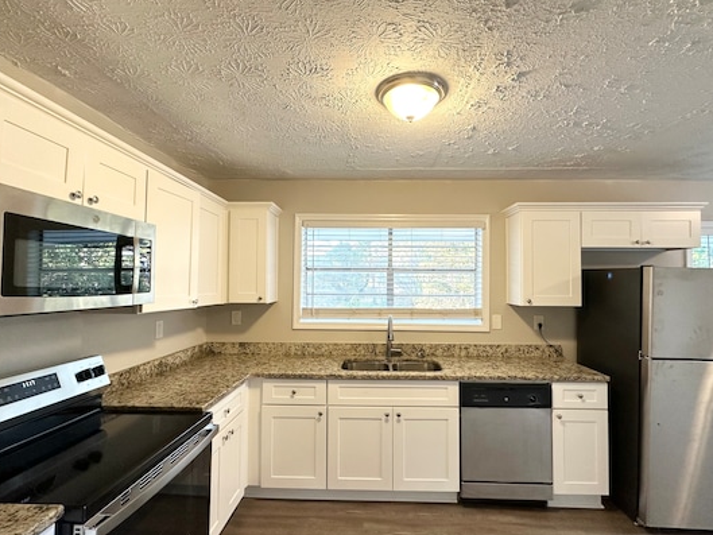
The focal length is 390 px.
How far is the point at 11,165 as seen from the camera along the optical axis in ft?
4.03

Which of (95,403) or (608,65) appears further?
(95,403)

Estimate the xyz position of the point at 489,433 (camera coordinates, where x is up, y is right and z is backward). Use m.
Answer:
(-1.12, 0.91, -2.60)

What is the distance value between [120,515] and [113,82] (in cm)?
173

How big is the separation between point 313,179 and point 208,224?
103 centimetres

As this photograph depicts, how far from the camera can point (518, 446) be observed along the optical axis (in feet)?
8.49

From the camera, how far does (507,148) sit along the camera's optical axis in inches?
101

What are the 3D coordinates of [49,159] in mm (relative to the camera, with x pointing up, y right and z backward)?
(368, -1047, -1375)

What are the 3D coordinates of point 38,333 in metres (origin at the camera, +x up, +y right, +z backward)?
(-0.28, -1.36, -1.72)

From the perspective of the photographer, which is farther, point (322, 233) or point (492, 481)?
point (322, 233)

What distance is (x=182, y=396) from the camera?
2078 mm

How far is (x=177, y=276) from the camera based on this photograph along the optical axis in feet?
7.48

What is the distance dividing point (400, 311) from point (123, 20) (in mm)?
2596

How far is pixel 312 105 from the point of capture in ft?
6.54

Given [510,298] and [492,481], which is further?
[510,298]

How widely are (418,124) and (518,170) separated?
1.21 metres

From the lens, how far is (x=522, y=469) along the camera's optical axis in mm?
2579

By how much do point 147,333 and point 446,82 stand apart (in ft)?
7.45

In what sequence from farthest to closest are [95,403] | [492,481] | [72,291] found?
[492,481]
[95,403]
[72,291]

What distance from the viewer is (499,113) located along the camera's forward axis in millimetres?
2041

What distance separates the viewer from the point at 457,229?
3.34 m

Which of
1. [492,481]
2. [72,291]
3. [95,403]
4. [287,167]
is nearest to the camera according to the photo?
[72,291]

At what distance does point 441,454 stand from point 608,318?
1519 mm
